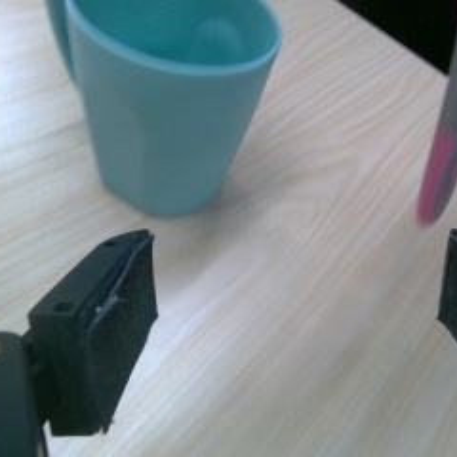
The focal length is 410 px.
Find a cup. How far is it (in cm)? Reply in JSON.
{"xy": [164, 98], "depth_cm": 15.6}
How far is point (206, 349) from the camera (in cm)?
19.5
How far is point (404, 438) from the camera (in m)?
0.196
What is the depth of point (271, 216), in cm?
25.1
